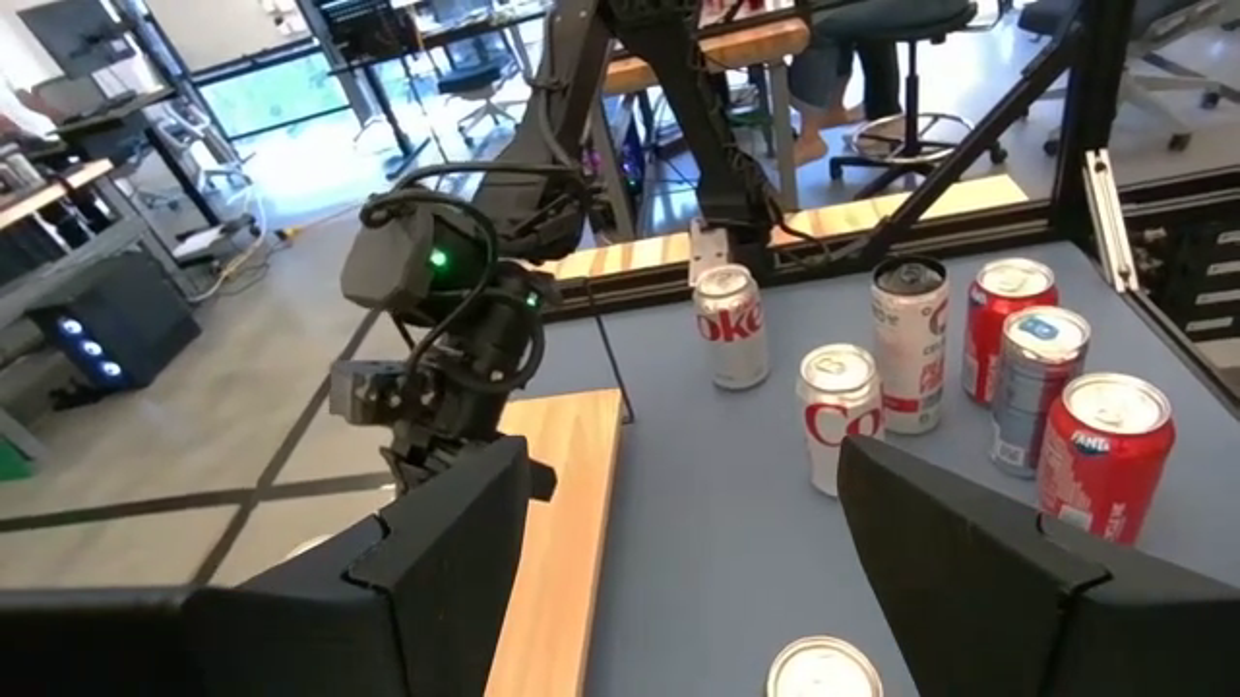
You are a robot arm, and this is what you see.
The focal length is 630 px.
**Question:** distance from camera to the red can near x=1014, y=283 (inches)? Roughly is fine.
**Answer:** 20 in

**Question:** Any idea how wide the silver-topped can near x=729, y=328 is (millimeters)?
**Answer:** 62 mm

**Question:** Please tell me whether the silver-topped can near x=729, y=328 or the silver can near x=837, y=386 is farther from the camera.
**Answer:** The silver-topped can

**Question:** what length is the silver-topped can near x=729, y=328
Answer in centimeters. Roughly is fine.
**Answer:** 13 cm

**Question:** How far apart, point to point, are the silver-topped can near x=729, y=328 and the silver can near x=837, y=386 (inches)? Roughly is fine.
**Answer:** 7 in

